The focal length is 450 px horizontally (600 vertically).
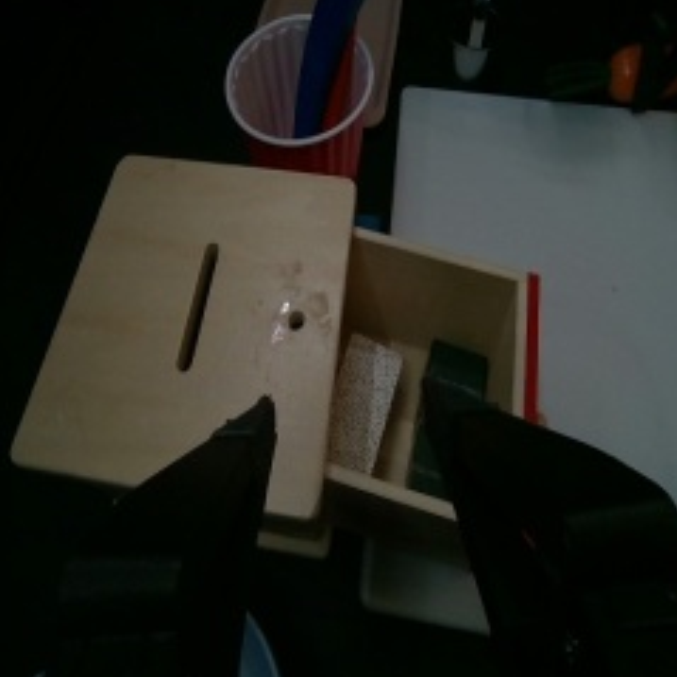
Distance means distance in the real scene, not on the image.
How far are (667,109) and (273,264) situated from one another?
41.2cm

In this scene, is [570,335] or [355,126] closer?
[355,126]

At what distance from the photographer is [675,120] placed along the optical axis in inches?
16.12

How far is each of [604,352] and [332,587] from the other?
0.789 feet

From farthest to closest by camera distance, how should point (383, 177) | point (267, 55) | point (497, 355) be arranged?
point (383, 177) > point (267, 55) > point (497, 355)

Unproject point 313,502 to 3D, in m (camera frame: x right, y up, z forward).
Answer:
(-0.011, -0.054, 0.194)

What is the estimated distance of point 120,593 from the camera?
0.07 m

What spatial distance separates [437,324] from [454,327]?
0.036ft

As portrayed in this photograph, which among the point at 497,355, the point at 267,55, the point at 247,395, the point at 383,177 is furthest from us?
the point at 383,177

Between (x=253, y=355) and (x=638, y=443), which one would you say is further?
(x=638, y=443)

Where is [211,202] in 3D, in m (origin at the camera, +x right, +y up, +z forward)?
(-0.074, 0.060, 0.260)

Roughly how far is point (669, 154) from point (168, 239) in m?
0.43

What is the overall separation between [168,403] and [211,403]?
2.1 centimetres

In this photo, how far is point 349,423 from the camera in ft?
0.91

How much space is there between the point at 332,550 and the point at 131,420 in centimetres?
14.6

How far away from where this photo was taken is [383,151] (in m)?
0.41

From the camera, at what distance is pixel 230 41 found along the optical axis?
0.47 metres

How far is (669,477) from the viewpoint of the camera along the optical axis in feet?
1.00

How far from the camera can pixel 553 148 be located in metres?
0.40

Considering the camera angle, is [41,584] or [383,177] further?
[383,177]

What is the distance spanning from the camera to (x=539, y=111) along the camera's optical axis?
16.55 inches

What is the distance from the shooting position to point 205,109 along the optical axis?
441 mm

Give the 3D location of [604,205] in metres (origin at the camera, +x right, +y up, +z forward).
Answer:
(0.231, 0.087, 0.380)
